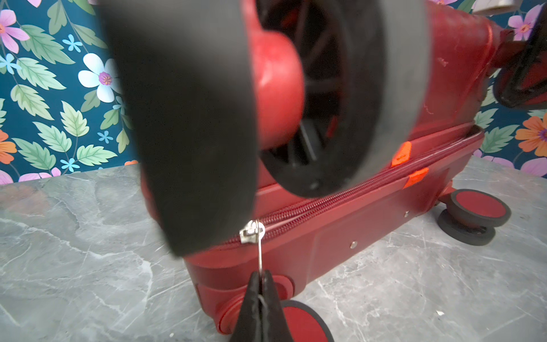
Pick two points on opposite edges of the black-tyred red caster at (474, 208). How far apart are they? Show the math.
True span ≈ 7.1 cm
Edge pixels: (459, 240), (483, 192)
Span in the image = √((483 − 459)² + (240 − 192)²) = 54 px
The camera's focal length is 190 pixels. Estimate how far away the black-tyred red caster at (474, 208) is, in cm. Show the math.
Depth = focal length × true span ÷ span in the image = 190 × 7.1 ÷ 54 = 25.0 cm
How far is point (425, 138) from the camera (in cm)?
19.6
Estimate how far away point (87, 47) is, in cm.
37.9
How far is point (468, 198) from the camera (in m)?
0.255
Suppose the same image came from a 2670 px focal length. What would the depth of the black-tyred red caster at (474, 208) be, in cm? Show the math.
Depth = focal length × true span ÷ span in the image = 2670 × 7.1 ÷ 54 = 351.1 cm
